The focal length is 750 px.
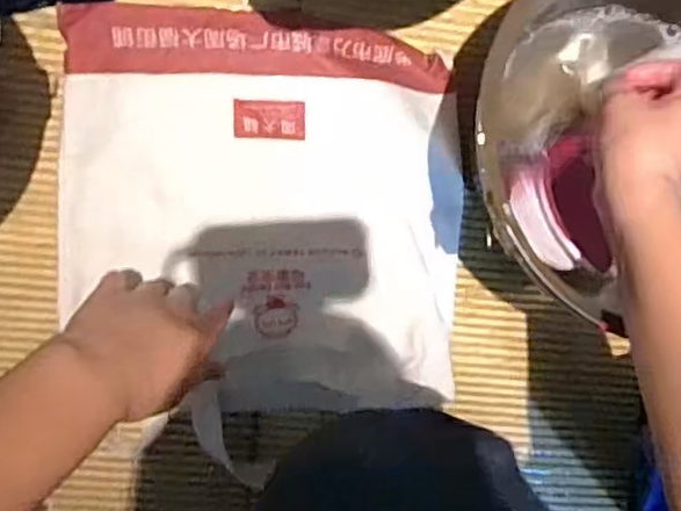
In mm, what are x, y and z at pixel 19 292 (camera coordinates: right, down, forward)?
(-265, 30, 627)

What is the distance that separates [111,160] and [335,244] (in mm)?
191

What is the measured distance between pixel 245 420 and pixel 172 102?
26.9 cm

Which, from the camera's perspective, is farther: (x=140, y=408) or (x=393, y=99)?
(x=393, y=99)

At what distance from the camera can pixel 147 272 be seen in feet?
2.02

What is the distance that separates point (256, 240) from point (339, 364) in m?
0.12

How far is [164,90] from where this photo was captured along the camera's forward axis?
0.61m

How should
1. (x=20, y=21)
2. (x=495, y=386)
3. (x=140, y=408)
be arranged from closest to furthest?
(x=140, y=408) → (x=20, y=21) → (x=495, y=386)

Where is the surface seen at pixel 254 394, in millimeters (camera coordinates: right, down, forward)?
(-73, 118, 636)

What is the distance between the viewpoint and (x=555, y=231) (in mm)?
530

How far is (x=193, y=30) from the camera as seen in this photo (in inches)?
23.97

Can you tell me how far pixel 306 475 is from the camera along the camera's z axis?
0.62m

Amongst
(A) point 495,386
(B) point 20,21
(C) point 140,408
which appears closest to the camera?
(C) point 140,408

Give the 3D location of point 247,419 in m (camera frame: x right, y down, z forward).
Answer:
(-0.079, 0.139, 0.636)

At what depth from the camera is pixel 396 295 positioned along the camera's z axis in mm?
630

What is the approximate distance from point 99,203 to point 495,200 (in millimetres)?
319

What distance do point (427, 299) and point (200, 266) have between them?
193 mm

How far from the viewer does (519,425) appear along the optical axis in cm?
66.4

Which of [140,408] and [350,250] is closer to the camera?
[140,408]

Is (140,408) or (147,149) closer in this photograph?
(140,408)

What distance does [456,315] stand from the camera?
25.61 inches

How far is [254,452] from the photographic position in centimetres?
63.5

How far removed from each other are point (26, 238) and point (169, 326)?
23.6cm
